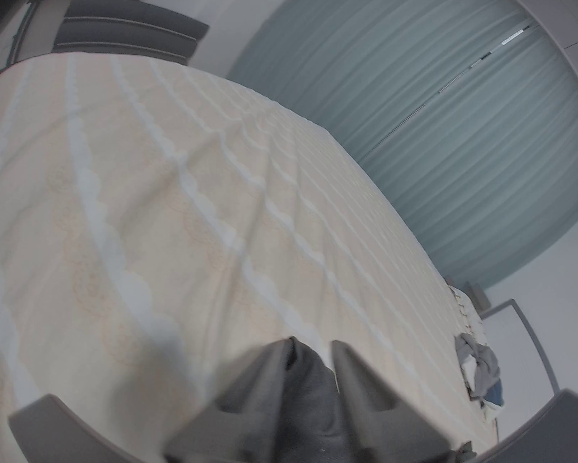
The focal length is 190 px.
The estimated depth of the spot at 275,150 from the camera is 31 centimetres.
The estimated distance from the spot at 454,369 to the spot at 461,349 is 16 centimetres.
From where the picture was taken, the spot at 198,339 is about 9 centimetres away.
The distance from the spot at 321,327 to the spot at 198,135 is 24 centimetres.
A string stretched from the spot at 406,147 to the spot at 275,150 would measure 141 centimetres.
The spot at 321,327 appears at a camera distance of 14 centimetres.
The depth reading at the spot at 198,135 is 20 centimetres.
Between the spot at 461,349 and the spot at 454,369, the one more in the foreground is the spot at 454,369.
